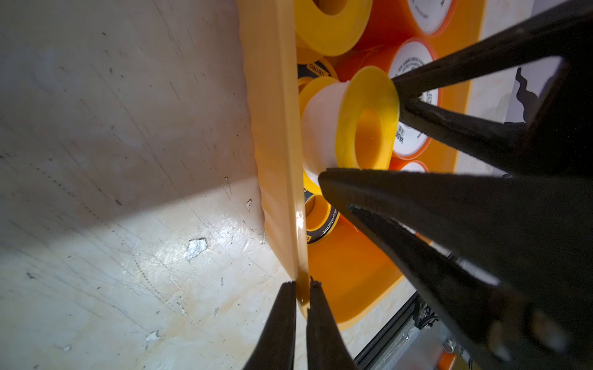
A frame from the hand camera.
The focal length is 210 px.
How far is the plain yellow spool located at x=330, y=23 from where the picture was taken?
0.093 metres.
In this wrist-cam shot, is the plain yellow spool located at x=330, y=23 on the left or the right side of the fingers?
Right.
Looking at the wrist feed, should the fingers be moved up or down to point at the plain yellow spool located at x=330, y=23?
Up.
